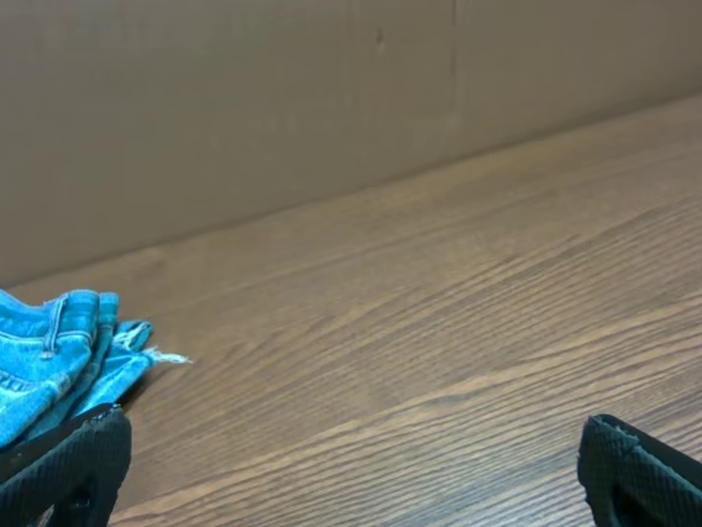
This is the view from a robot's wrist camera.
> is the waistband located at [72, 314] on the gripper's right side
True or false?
false
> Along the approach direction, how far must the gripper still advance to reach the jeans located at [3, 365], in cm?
The approach depth from the fingertips to the jeans located at [3, 365] is about 20.7 cm.
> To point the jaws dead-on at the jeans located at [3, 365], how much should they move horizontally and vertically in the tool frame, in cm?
To center the jeans located at [3, 365] on the tool axis, the gripper moves 26.1 cm left and 14.7 cm down.
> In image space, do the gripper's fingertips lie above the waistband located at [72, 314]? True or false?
False.
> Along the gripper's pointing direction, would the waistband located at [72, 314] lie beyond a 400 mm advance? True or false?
false
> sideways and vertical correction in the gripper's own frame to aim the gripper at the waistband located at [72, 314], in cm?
To center the waistband located at [72, 314] on the tool axis, the gripper moves 21.3 cm left and 11.6 cm down.
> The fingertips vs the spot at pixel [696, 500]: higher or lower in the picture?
The fingertips are higher in the picture.
